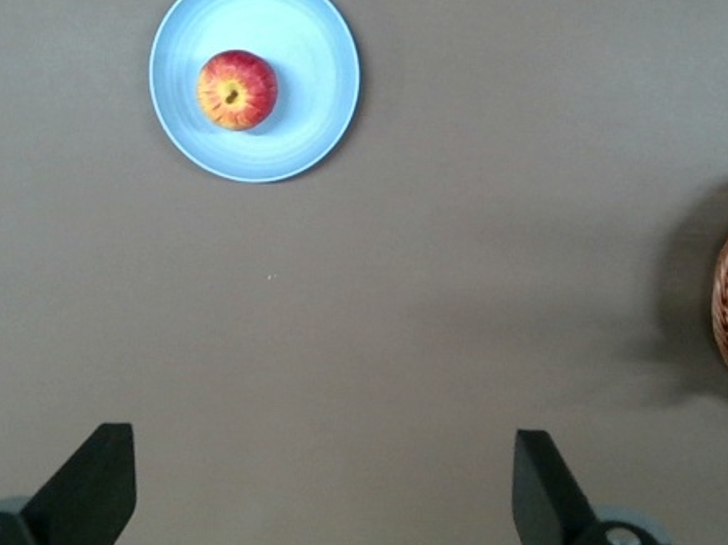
Q1. If a camera held a short fixed distance away must tile images to capture a whole object, which of the blue plate near x=255, y=9 or the apple would need fewer tiles?
A1. the apple

Q2. If the blue plate near x=255, y=9 were tagged 'small' and the apple tagged 'large', would the tags be wrong?
A2. yes

Q3. If only the right half of the picture were kept, would the apple be cropped out?
A3. yes

Q4. If you stood in front of the camera looking at it, would the apple be on your left?
A4. no

